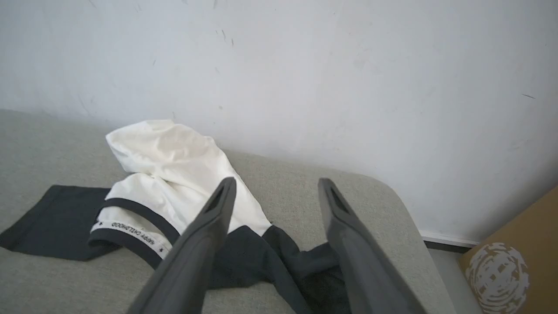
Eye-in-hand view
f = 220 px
Which is closest to the camera between the point at (204,274) and the point at (471,277)?
A) the point at (471,277) B) the point at (204,274)
Answer:
B
Which sits closer to the camera, the point at (181,40) or the point at (185,102), in this frame?
A) the point at (185,102) B) the point at (181,40)
Answer:
B
From the camera's point of view, how much farther is the point at (363,181) than the point at (236,298)?
A) 166 mm B) 112 mm C) 365 mm D) 246 mm
Answer:
D
Depth reading at the point at (366,153)?
A) 567 mm B) 326 mm C) 988 mm D) 187 mm
Answer:
A
I want to know how far the point at (236,298) is from the point at (185,102).
A) 881 mm B) 3281 mm C) 457 mm D) 1700 mm
Answer:
C
